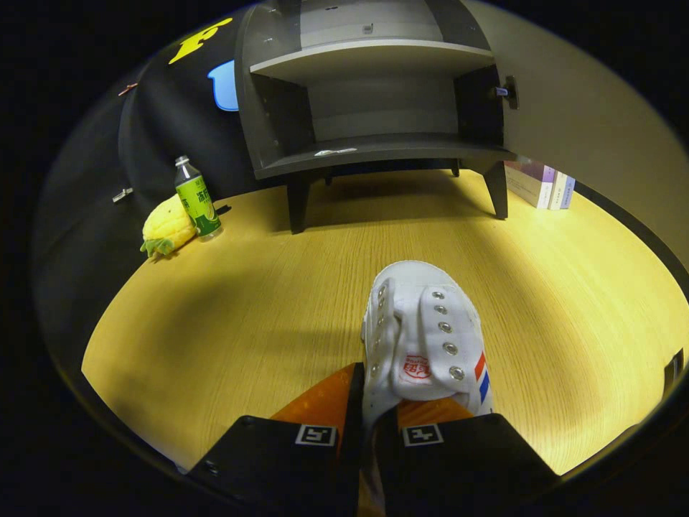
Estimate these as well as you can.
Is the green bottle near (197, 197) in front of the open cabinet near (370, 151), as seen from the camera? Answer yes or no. No
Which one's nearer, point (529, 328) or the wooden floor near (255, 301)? Point (529, 328)
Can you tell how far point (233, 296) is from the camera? 27.4 centimetres
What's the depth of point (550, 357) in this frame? 12.3 centimetres
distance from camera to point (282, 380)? 16.8 centimetres
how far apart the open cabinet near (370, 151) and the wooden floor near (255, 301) 24.5 centimetres
